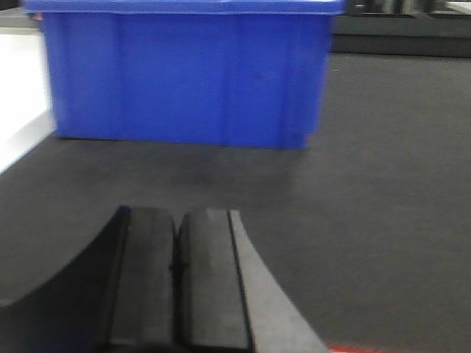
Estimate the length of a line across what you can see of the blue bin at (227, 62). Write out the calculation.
Real size ≈ 32.3 cm
Opposite edges: (48, 62), (326, 62)
Apparent size = 326 - 48 = 278 px
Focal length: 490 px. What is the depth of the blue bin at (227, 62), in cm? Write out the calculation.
Distance = focal length * real size / apparent size = 490 * 32.3 / 278 = 56.9 cm
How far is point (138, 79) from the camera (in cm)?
59.1
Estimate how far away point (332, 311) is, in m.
0.323
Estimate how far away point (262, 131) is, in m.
0.593
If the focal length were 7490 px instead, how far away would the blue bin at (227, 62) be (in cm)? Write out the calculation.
Distance = focal length * real size / apparent size = 7490 * 32.3 / 278 = 870.2 cm
